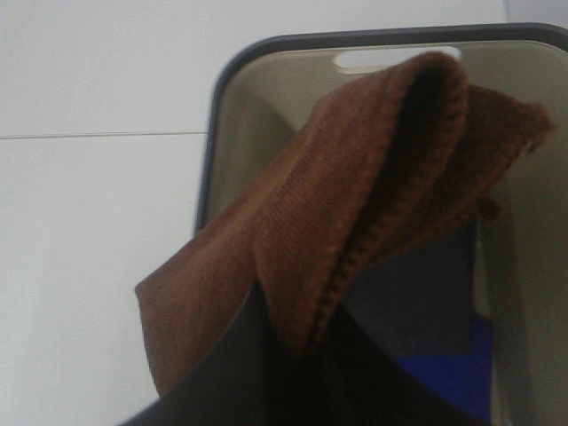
Pixel <446, 360> closer than pixel <167, 226>? Answer: yes
Pixel <88, 283> closer than pixel <436, 346>? Answer: no
Can you estimate how far pixel <436, 346> is from pixel <167, 226>? No need to be exact. Answer: approximately 304 mm
What is the distance between pixel <5, 323> and pixel <162, 171>, measured point to point? No need to be exact. Answer: approximately 229 mm
